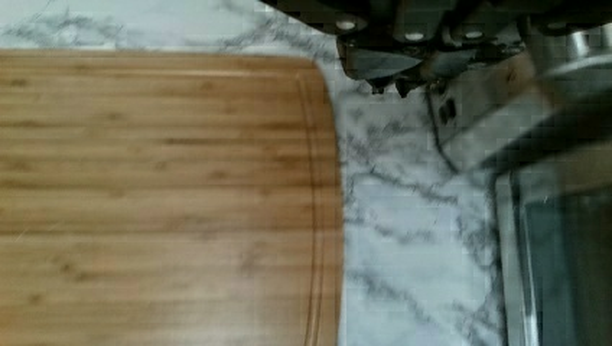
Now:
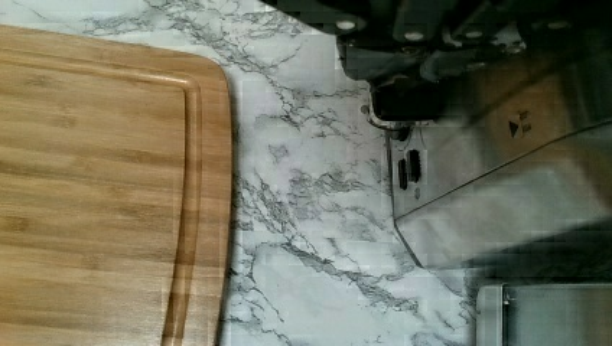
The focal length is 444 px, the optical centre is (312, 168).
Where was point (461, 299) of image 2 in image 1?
[484, 192]
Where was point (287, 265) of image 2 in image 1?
[374, 184]
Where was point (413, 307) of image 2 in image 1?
[454, 201]
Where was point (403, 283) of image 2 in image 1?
[446, 188]
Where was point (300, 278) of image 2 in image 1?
[383, 191]
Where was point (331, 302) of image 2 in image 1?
[404, 202]
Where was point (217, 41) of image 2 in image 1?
[305, 45]
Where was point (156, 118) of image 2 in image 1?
[283, 101]
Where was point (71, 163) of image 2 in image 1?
[239, 134]
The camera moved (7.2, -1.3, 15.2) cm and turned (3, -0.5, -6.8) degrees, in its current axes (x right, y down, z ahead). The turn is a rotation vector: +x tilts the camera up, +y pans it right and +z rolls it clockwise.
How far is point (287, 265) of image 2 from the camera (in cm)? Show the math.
Same point in image 1: (374, 184)
Lens distortion: small
Without the rotation = (374, 184) rotated by (-3, 0.5, 6.8) degrees = (374, 215)
Shift in x = 374 - 287 = 87 px
Pixels from centre = 374 - 312 = 62 px
Depth = (focal length * move right - pixels from centre * move ahead) / shift = (444 * 7.2 - 62 * 15.2) / 87 = (3196.8 - 942.4) / 87 = 2254.4 / 87 = 25.9 cm
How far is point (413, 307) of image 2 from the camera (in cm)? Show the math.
Same point in image 1: (454, 201)
Lens distortion: small
Without the rotation = (454, 201) rotated by (-3, 0.5, 6.8) degrees = (453, 242)
Shift in y = 242 - 307 = -65 px
Pixels from centre = 242 - 168 = 74 px
Depth = (focal length * move down - pixels from centre * move ahead) / shift = (444 * (-1.3) - 74 * 15.2) / (-65) = (-577.2 - 1124.8) / (-65) = -1702 / (-65) = 26.2 cm
